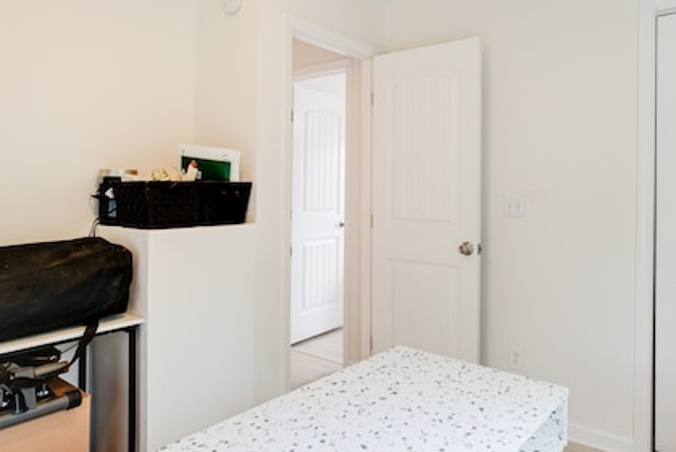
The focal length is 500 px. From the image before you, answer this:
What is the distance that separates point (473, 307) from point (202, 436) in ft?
5.73

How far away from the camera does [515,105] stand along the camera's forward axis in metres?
2.45

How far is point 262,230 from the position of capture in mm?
2409

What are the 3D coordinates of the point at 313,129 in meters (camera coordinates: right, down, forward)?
(-0.18, -0.78, 3.99)

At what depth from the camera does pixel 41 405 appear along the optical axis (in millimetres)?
1693

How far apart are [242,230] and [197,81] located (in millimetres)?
893

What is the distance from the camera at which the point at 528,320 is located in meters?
2.48

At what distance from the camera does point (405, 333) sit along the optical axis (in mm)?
2838

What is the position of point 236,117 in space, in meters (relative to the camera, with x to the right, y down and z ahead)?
(-0.48, -0.53, 2.45)

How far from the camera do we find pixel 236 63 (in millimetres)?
2432

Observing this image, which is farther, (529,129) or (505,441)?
(529,129)

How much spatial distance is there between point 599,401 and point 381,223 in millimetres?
1424

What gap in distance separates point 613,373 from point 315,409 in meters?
1.72

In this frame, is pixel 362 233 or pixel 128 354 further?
pixel 362 233

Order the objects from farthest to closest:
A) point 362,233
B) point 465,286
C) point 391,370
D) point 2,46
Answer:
1. point 362,233
2. point 465,286
3. point 2,46
4. point 391,370

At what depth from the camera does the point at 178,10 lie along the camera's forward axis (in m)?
2.59

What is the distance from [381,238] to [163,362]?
132 centimetres

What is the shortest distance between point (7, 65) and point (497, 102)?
219 centimetres

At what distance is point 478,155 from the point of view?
246 cm

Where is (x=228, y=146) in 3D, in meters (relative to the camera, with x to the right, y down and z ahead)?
(-0.52, -0.40, 2.49)

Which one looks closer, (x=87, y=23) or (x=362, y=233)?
(x=87, y=23)

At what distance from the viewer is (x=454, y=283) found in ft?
8.54

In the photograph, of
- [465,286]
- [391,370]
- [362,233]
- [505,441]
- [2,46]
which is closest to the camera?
[505,441]
